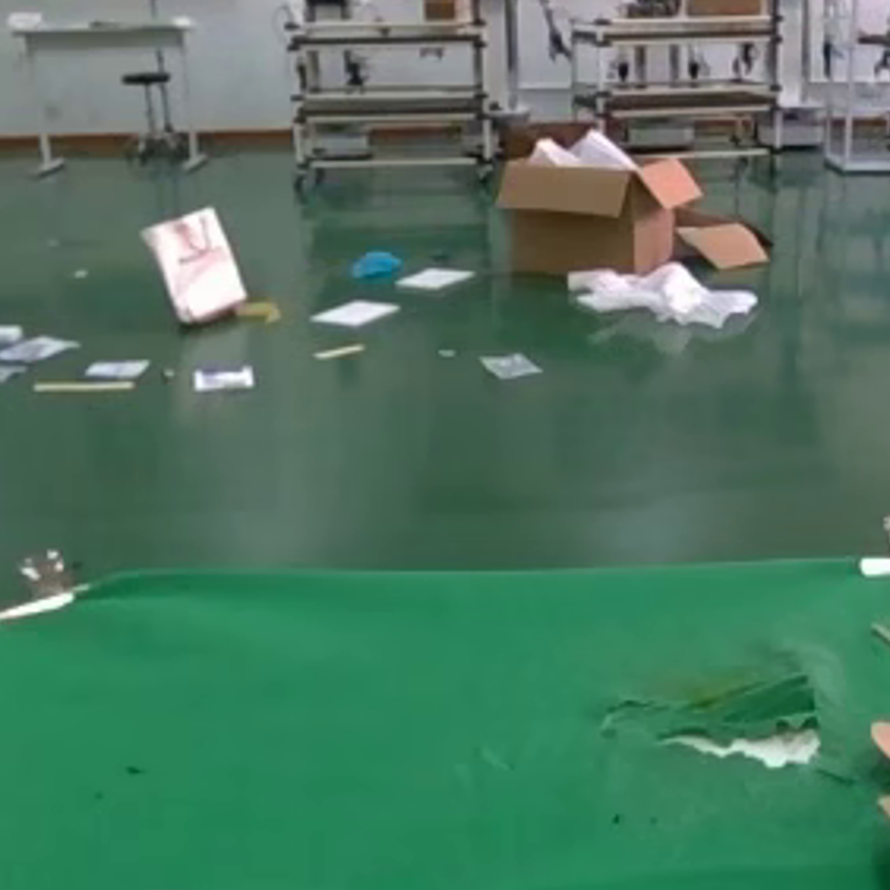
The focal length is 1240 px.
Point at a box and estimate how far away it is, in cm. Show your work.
Location: (575, 219)
Endpoints: (509, 219), (674, 215)
Size in the image = sqrt((674 - 509)^2 + (219 - 215)^2) = 165 px
True size: about 62.0 cm
Depth = focal length * true size / size in the image = 1240 * 62.0 / 165 = 465.9 cm
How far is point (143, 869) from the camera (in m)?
0.512
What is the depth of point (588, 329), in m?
4.095
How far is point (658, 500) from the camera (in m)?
2.864
